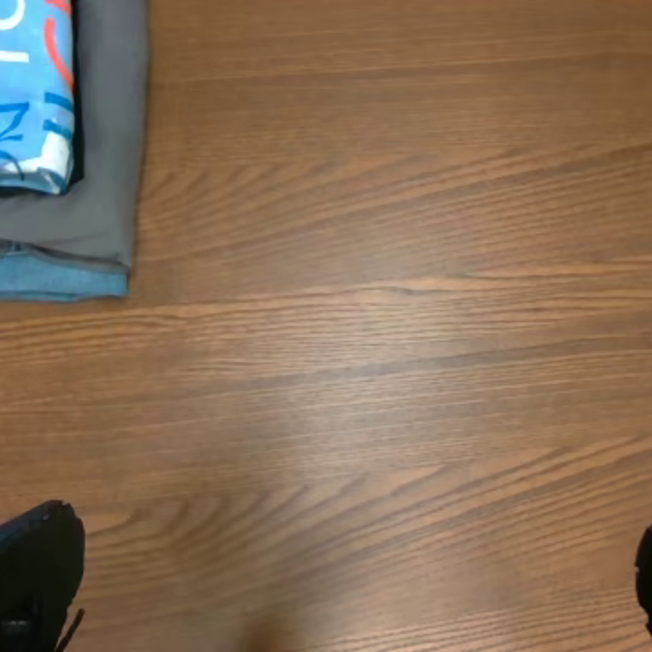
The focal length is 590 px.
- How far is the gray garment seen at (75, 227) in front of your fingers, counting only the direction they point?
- Something like 14.3 in.
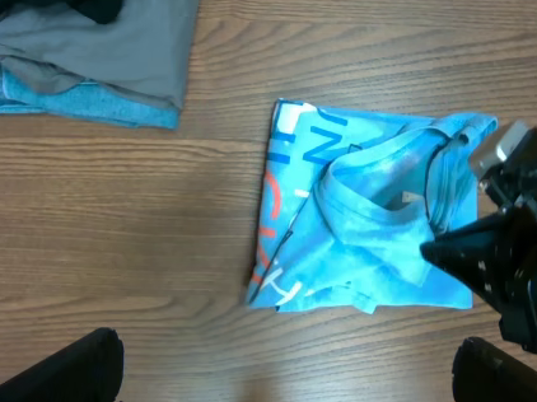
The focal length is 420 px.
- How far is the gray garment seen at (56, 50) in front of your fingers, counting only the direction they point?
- Something like 11.5 in.
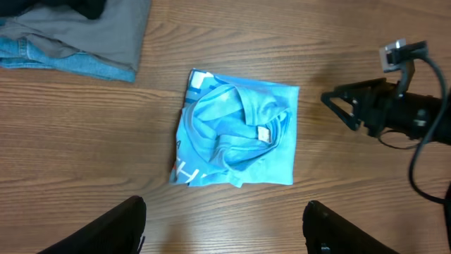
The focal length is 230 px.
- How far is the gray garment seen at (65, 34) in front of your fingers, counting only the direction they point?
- Something like 11.0 in.
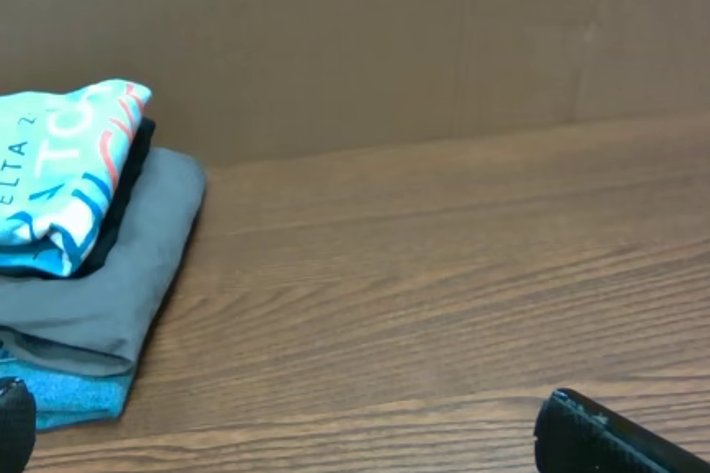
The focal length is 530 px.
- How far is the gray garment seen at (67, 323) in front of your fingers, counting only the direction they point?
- Something like 7.1 in.
